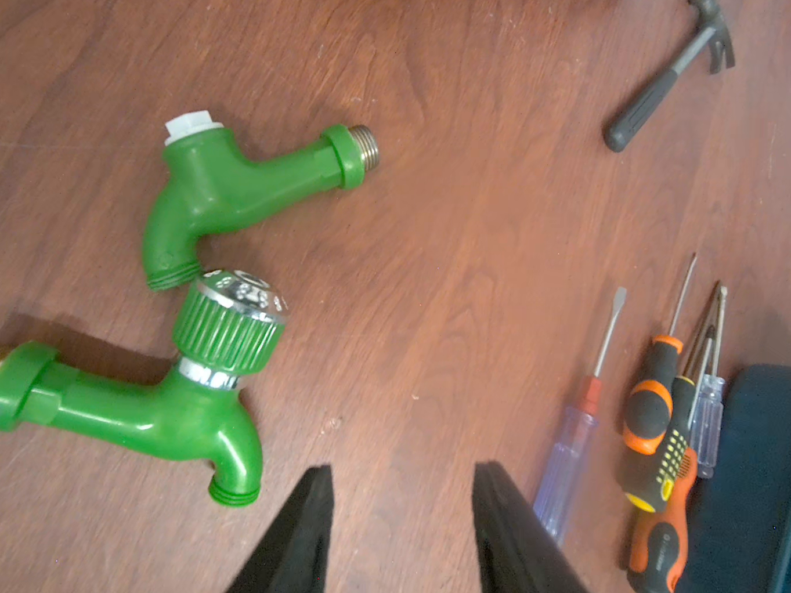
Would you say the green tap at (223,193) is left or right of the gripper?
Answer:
Left, as far as I can tell.
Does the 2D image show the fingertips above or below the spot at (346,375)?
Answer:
The fingertips appear below the spot at (346,375) in the 2D image.
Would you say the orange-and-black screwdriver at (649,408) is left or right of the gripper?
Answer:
Right, as far as I can tell.
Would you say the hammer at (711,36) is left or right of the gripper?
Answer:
Right, as far as I can tell.
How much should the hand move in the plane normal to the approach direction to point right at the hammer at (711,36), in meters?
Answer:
In the gripper frame, pointing the fingers straight at the hammer at (711,36) calls for a shift of 0.248 m to the right and 0.090 m up.
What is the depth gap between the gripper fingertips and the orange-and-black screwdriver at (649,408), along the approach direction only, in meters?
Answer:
I'd say 0.132 m.
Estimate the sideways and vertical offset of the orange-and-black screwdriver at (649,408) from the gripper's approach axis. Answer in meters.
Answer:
You'd move 0.167 m to the right and 0.127 m down.
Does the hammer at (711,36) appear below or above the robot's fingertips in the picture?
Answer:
The hammer at (711,36) appears above the robot's fingertips in the picture.
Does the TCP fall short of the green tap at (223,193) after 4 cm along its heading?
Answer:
yep
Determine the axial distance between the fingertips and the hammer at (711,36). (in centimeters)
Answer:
Around 29.6 cm to go.
